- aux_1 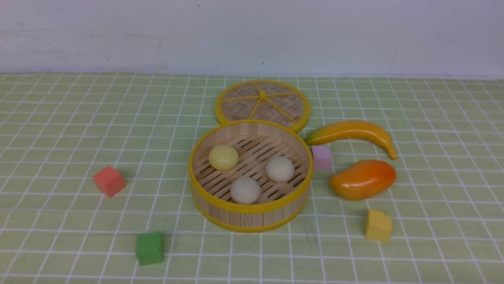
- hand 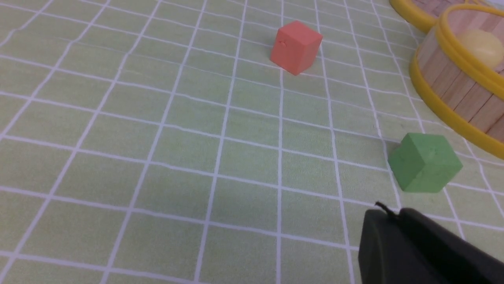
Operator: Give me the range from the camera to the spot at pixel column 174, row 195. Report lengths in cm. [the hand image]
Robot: 22.6 centimetres
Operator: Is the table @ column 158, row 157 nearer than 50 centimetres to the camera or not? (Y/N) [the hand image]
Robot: Y
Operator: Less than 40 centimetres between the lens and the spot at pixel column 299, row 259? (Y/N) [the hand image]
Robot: Y
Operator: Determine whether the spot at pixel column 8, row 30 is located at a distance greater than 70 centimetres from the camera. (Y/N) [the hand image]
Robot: N
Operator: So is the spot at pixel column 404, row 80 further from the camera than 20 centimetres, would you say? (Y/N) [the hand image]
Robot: Y
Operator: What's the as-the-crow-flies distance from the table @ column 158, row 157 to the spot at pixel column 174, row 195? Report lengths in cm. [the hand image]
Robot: 3.3 centimetres
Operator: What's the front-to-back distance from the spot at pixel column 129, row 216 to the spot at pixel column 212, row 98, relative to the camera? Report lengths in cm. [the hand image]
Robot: 9.0 centimetres
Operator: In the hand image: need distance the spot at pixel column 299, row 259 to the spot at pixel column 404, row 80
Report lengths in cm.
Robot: 27.0 centimetres
